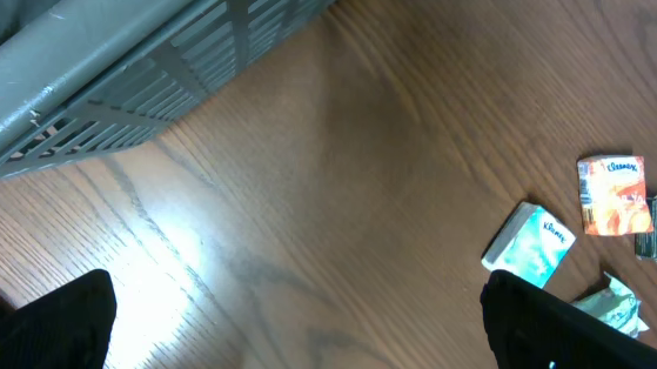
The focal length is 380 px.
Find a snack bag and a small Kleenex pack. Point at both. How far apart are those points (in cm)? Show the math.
Snack bag: at (612, 174), depth ~ 35.3 cm
Small Kleenex pack: at (534, 241), depth ~ 34.7 cm
Offset across the image ~ 9.9 cm
Depth offset = 35.3 - 34.7 = 0.6 cm
Distance = sqrt(offset across the image**2 + depth offset**2) = sqrt(9.9**2 + 0.6**2) = 9.9 cm
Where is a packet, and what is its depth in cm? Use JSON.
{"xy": [612, 304], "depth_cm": 35.6}
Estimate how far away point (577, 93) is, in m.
0.384
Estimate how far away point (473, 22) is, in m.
0.376
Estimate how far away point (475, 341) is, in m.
0.370
